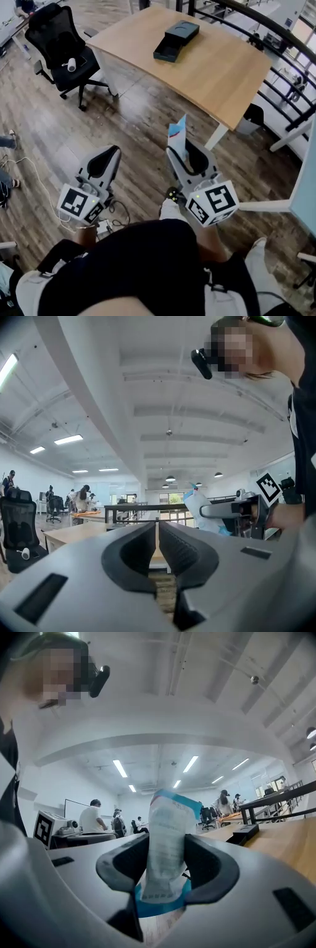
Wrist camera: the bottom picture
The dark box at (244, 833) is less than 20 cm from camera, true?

No.

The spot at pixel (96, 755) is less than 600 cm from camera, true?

Yes.

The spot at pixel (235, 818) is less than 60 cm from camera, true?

No.

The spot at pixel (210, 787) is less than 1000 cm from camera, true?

Yes.

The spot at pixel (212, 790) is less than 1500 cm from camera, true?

Yes.

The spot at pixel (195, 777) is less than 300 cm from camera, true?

No.

